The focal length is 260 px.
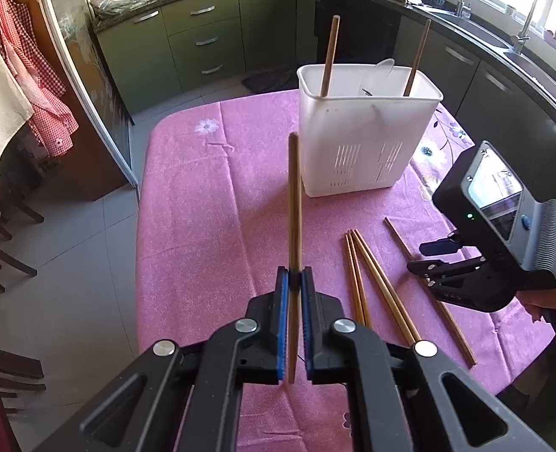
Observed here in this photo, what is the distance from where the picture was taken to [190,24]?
1.13 metres

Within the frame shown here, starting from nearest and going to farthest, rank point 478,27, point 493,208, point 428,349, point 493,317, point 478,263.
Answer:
point 428,349
point 493,208
point 478,263
point 493,317
point 478,27

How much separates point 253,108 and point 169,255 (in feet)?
0.96

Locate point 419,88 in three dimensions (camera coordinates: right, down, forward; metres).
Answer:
(0.152, -0.148, 0.223)

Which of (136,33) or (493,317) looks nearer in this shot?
(493,317)

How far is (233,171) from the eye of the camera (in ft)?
1.19

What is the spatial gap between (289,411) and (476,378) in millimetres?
227

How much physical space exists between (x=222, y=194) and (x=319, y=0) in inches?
57.95

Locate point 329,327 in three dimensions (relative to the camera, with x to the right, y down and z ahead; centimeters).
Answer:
(1.7, 3.4, 8.3)

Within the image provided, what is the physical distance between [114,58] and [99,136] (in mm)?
615

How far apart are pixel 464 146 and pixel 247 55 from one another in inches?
63.87

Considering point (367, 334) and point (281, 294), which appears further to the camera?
point (281, 294)

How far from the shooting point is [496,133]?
0.63 meters

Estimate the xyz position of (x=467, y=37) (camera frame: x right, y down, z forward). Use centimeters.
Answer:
(65.5, -64.9, 54.3)

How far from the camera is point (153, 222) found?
328 mm

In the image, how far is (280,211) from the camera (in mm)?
329

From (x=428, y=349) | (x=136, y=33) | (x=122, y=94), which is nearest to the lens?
(x=428, y=349)

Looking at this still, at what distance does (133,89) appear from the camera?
1329 millimetres

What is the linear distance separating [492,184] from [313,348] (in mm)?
172

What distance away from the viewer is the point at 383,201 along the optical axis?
0.33 m

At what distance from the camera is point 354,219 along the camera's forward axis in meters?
0.32

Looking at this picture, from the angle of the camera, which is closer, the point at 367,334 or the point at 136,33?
the point at 367,334

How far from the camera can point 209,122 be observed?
0.42 m
